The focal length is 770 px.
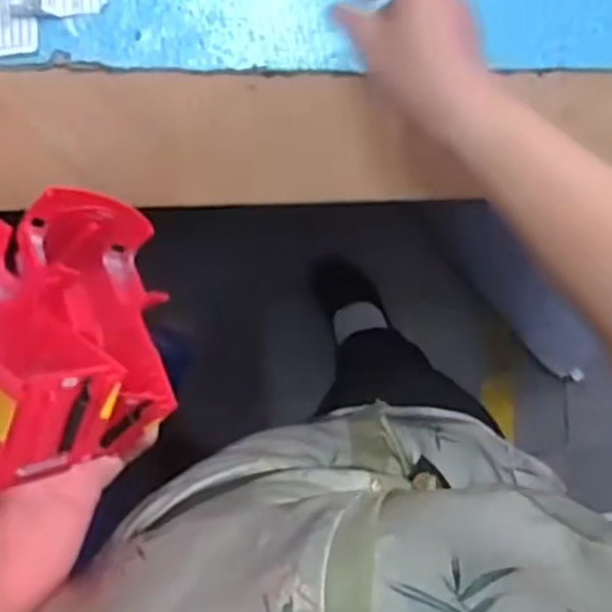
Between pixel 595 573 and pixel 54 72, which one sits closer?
pixel 595 573

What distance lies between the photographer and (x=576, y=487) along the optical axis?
1.22 m

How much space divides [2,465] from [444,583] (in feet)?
0.61

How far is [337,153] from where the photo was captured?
0.55 metres

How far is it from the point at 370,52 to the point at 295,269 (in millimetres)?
738

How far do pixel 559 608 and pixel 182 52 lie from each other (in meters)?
0.46

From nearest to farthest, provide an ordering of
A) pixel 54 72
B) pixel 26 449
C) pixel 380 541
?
1. pixel 380 541
2. pixel 26 449
3. pixel 54 72

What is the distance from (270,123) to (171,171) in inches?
3.12

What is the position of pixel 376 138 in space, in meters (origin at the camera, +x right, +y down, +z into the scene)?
(0.051, -0.122, 0.546)

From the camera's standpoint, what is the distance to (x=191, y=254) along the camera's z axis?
3.684 ft

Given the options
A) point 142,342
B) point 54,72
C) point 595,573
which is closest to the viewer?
point 595,573

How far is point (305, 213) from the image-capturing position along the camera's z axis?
1164 mm

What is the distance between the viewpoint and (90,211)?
1.396ft

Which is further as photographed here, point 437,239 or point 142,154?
point 437,239

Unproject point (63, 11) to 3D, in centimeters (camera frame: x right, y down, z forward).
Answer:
(-17.3, -21.2, 54.5)

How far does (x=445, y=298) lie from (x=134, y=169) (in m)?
0.74

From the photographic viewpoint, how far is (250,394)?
1.18m

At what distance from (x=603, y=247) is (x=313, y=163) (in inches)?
9.81

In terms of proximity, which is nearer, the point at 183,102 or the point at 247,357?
the point at 183,102

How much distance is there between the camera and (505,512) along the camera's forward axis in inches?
10.03

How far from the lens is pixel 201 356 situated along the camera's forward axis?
1.15m

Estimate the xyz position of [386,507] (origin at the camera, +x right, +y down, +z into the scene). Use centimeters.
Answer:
(2.7, 6.6, 26.2)

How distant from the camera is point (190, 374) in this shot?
1146 millimetres
